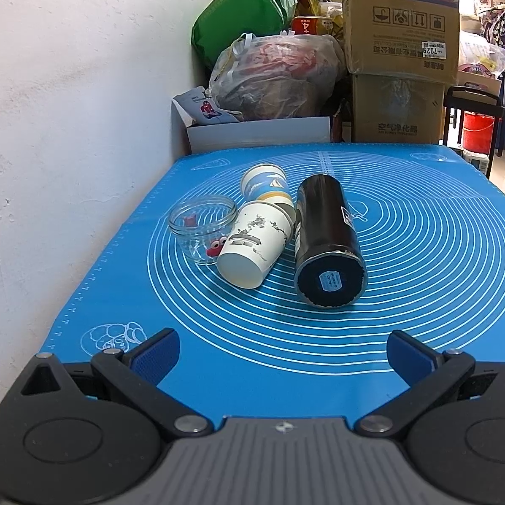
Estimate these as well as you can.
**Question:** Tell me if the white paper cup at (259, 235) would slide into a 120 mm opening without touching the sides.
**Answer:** Yes.

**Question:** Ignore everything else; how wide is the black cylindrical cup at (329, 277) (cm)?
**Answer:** 6.1 cm.

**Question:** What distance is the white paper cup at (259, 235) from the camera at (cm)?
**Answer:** 32.1 cm.

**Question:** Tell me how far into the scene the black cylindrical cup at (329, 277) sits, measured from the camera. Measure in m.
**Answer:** 0.283 m.

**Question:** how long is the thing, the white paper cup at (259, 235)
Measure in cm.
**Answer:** 9.9 cm.

